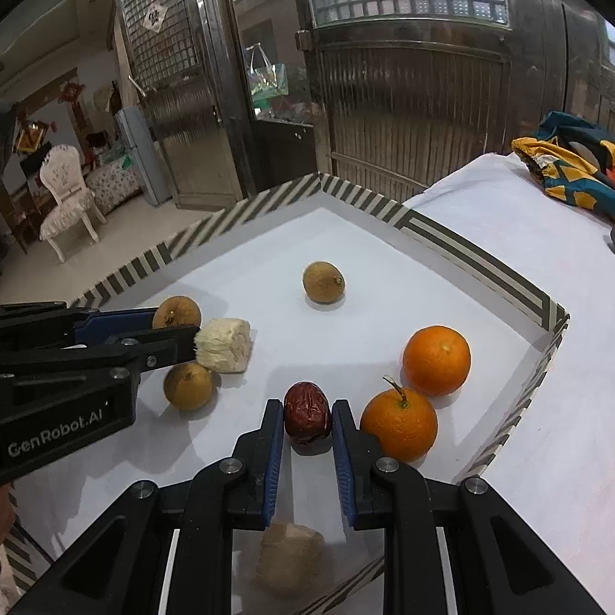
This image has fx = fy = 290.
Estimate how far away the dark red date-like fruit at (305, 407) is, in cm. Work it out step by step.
Actual span ≈ 2.6 cm
Edge pixels: (300, 382), (312, 442)
Apparent span = √((312 - 300)² + (442 - 382)²) = 61 px
Distance from the camera = focal length · actual span / apparent span = 290 · 2.6 / 61 = 12.4 cm
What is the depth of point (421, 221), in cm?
17.4
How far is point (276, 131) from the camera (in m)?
1.263
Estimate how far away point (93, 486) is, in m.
0.118
